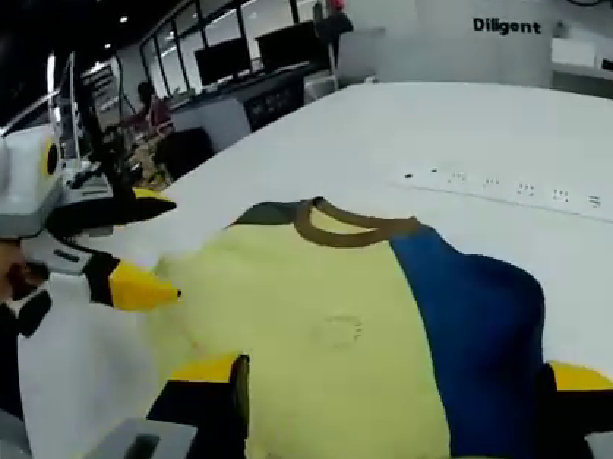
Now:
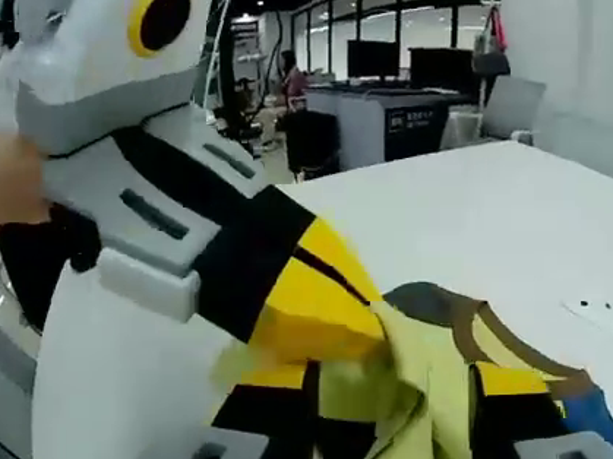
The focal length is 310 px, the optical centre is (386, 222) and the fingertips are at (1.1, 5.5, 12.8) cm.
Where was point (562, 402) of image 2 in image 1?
[388, 241]
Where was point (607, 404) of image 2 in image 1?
[441, 235]
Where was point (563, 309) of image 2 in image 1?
[391, 183]
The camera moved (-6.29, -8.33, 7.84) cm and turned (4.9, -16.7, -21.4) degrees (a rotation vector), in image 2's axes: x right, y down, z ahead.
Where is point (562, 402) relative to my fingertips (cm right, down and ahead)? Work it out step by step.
Same point in image 1: (388, 241)
Lens distortion: too large to triangulate
Depth ≈ 18.0 cm
Right of the camera ≈ 13.6 cm
Down from the camera ≈ 13.9 cm
Offset = (right, down, depth) − fingertips = (13.6, 13.9, 18.0) − (1.1, 5.5, 12.8) = (12.5, 8.4, 5.2) cm
Between the fingers? no
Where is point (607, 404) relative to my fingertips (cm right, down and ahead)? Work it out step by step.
Same point in image 1: (441, 235)
Lens distortion: too large to triangulate
Depth ≈ 17.4 cm
Right of the camera ≈ 18.4 cm
Down from the camera ≈ 15.1 cm
Offset = (right, down, depth) − fingertips = (18.4, 15.1, 17.4) − (1.1, 5.5, 12.8) = (17.3, 9.6, 4.6) cm
Between the fingers? no
